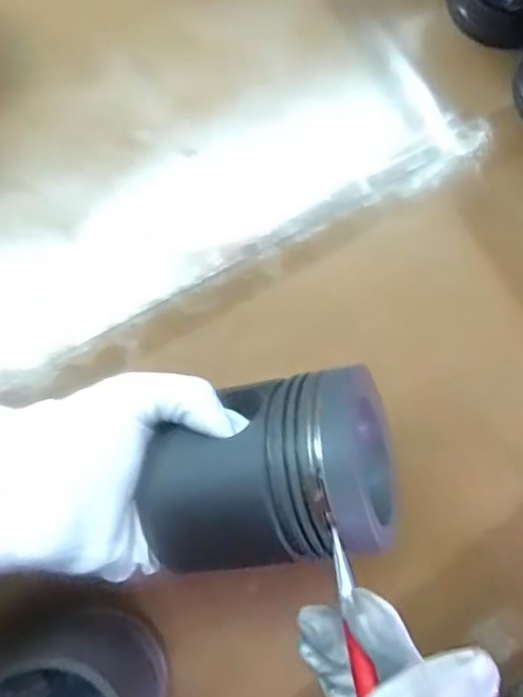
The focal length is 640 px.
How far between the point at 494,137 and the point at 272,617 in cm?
39.7

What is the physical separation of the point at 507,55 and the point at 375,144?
0.447 ft

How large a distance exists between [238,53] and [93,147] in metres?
0.141

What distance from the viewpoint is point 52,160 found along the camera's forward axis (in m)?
0.501

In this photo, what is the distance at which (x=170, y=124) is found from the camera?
50.4cm

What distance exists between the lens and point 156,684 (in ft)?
1.425

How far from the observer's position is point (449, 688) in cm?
21.1

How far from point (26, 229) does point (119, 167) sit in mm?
86

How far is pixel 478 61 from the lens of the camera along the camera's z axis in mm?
495

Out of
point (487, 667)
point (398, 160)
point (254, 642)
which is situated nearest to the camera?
point (487, 667)

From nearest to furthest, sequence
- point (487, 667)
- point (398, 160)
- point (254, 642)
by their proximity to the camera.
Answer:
point (487, 667) → point (254, 642) → point (398, 160)

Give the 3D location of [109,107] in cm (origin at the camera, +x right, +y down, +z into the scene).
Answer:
(-12.2, -19.5, 50.7)

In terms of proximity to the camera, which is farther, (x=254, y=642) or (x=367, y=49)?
(x=367, y=49)

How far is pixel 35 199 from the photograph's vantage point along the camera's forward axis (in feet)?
1.632

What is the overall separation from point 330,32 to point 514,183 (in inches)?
7.73

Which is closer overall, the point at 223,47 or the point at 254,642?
the point at 254,642

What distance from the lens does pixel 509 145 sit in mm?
494

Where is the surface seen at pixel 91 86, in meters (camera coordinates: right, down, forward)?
(-0.137, -0.215, 0.512)

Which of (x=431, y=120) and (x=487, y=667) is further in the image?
(x=431, y=120)

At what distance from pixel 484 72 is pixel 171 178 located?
0.885ft

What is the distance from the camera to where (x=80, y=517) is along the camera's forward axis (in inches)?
11.20

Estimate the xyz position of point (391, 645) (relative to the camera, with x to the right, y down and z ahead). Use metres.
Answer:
(0.047, 0.105, 0.233)

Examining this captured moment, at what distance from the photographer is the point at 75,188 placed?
49.8 cm
